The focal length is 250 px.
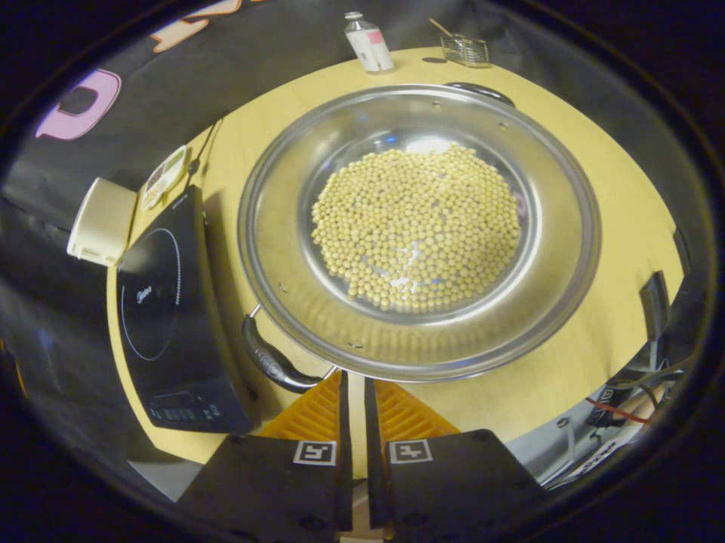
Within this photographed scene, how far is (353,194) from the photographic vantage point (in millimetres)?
233

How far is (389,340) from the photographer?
0.552 ft

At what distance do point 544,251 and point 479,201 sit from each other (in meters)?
0.079

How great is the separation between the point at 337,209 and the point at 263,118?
32.2 cm

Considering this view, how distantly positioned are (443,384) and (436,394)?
13 millimetres

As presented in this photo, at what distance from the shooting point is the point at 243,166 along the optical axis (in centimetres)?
31.0

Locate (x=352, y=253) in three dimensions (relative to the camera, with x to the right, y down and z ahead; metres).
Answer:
(-0.009, -0.018, 0.221)

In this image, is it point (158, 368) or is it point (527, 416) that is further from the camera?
point (158, 368)

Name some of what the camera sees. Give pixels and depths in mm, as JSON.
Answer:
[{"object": "black induction cooktop", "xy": [169, 317], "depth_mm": 217}, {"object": "steel pot", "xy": [550, 249], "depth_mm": 157}]

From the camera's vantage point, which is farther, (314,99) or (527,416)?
(314,99)

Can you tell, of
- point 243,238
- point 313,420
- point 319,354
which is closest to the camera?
point 313,420

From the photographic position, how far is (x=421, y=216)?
0.696 ft

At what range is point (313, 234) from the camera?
0.764ft

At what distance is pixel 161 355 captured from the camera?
0.210 metres

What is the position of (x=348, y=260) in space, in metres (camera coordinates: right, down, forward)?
(-0.013, -0.011, 0.220)

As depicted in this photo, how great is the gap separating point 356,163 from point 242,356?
274 mm

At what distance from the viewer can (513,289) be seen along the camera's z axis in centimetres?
17.1

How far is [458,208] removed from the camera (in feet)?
0.666
